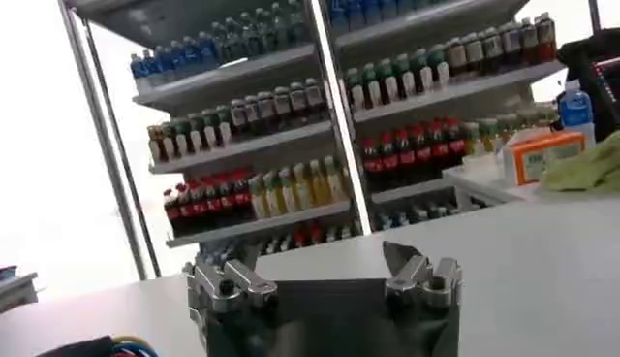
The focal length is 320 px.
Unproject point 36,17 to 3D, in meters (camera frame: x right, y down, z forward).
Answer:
(-1.886, -1.130, 2.165)

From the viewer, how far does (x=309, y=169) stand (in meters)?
1.462

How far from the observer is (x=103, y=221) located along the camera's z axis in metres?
2.299

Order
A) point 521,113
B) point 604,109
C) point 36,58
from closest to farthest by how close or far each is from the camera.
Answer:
point 604,109 → point 521,113 → point 36,58

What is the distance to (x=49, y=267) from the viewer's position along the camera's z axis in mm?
2398

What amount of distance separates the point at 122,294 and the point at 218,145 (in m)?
0.943

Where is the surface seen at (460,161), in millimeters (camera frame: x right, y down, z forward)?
(626, -98, 1362)

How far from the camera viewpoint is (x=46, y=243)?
7.799ft

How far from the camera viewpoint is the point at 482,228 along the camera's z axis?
0.547 metres

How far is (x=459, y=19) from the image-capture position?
4.723ft

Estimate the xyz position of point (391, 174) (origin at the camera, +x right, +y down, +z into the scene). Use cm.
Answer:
(34.3, -4.6, 141.2)

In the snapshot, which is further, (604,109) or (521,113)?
(521,113)

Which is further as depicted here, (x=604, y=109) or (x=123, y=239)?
(x=123, y=239)

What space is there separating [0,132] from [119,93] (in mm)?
1003

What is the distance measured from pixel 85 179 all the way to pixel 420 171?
2278 mm

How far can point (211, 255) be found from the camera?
156.8 cm

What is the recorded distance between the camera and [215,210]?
1.505 m

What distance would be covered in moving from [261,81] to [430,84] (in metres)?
0.821

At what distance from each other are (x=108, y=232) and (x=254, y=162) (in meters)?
1.346

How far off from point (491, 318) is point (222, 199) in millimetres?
1317

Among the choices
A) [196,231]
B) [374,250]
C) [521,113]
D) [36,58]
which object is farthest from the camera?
[36,58]

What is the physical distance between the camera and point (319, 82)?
143.4 centimetres

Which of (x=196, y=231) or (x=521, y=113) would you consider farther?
(x=196, y=231)
